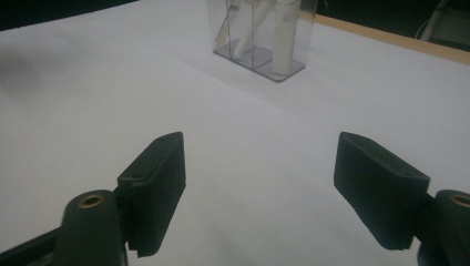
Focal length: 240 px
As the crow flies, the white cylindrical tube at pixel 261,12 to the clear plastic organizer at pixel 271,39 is 1.1 inches.
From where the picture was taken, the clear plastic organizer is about 10.2 inches away.
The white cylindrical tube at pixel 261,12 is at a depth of 9.8 inches.
